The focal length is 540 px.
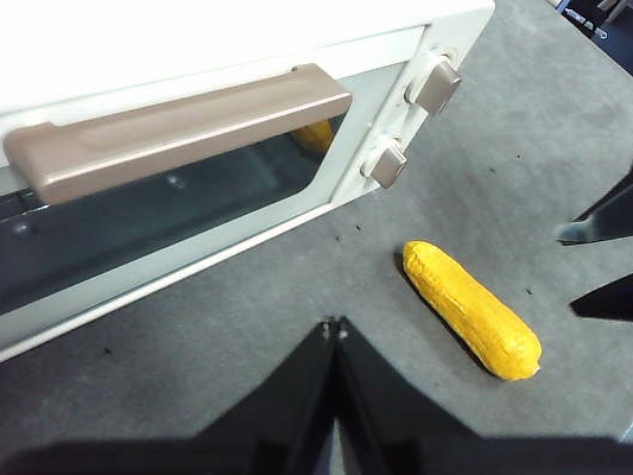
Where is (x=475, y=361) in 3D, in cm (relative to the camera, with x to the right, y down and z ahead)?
(12.3, 9.6, 41.7)

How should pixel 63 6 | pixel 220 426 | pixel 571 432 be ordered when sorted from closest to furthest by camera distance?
pixel 220 426 < pixel 63 6 < pixel 571 432

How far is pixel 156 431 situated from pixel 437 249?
0.243 m

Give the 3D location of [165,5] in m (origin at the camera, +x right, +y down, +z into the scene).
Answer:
(-0.060, -0.093, 0.216)

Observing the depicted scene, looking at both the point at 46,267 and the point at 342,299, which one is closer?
the point at 46,267

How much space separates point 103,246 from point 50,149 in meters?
0.107

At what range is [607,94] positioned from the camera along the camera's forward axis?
75.2 cm

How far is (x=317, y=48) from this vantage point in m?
0.239

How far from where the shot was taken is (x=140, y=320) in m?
0.354

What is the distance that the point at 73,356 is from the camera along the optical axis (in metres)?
0.328

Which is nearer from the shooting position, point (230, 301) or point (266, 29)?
point (266, 29)

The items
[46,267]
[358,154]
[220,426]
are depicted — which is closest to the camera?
[220,426]

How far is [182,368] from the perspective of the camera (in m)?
0.344

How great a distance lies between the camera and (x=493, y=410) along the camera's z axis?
0.398 metres

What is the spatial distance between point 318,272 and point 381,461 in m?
0.345

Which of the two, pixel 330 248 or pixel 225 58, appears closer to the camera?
pixel 225 58

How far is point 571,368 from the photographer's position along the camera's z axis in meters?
0.444

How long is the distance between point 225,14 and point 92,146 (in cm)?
8.8

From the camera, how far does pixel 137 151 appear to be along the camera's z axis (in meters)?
0.178

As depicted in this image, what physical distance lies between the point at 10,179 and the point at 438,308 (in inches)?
12.37

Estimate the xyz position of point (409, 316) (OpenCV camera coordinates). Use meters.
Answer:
(0.073, 0.062, 0.421)

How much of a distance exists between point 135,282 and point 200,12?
0.164 metres

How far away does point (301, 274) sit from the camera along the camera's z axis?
16.22 inches
